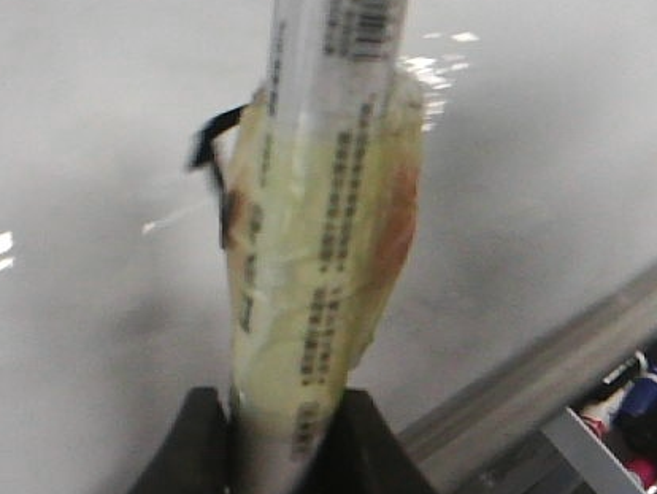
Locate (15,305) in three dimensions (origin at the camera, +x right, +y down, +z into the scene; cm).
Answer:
(-5.9, 1.1, 14.4)

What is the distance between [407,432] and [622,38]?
144 mm

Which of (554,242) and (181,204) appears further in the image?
(554,242)

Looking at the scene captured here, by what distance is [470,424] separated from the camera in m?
0.216

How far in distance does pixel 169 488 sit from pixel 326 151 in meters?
0.042

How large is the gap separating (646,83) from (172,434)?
0.722 ft

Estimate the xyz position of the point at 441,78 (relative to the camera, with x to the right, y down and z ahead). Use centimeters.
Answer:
(3.0, -4.5, 20.9)

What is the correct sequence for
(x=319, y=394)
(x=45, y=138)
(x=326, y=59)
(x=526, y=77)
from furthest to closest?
(x=526, y=77) > (x=45, y=138) > (x=319, y=394) > (x=326, y=59)

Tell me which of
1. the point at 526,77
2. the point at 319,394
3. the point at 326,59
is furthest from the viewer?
the point at 526,77

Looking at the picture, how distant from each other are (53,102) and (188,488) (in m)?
0.091

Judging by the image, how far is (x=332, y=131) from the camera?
0.093 m

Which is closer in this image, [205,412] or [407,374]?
[205,412]

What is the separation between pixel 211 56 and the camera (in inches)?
6.59

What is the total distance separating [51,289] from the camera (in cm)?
14.8

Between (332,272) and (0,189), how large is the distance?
0.074 m

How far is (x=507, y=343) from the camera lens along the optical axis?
228 millimetres

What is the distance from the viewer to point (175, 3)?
0.162 meters

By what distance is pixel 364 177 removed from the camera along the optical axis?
97 millimetres

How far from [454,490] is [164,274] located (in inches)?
3.97

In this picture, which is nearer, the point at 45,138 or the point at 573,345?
the point at 45,138

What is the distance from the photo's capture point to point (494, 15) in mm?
220

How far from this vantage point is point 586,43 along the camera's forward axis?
24.4 cm

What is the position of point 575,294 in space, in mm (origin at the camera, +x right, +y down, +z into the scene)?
(75, 14, 245)
